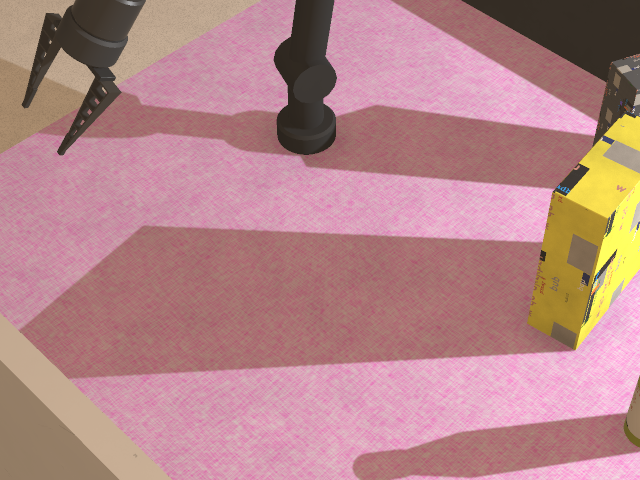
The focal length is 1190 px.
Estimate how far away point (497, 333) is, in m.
1.426
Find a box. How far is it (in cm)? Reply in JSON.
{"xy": [590, 237], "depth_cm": 127.1}
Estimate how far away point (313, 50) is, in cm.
152.0
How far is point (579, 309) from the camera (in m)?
1.356
